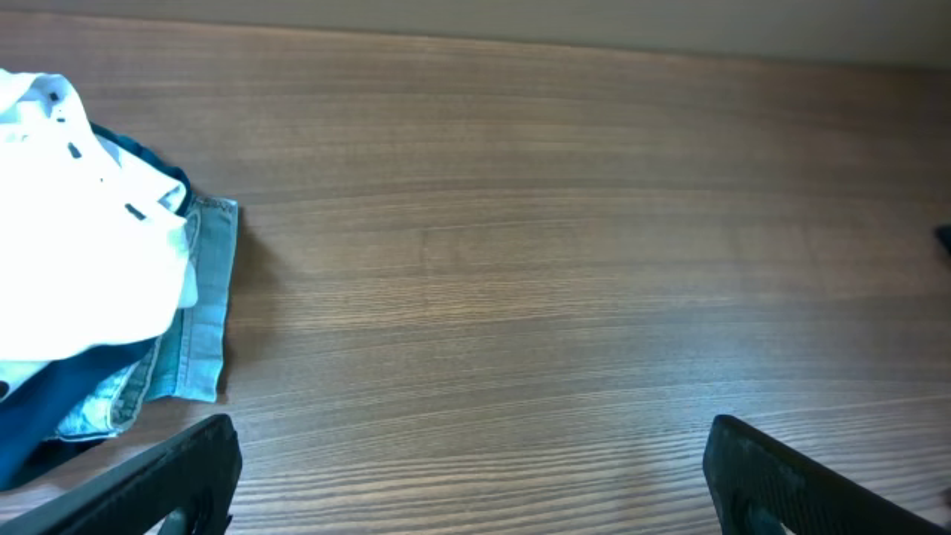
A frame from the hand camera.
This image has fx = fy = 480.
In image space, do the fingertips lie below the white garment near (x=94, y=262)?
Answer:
Yes.
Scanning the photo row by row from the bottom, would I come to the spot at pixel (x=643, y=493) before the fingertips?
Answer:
Yes.
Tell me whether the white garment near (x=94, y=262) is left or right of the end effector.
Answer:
That's left.
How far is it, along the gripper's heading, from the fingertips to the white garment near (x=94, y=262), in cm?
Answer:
20 centimeters in the pointing direction.
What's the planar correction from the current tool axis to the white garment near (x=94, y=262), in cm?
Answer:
Go 24 centimeters left and 6 centimeters down.
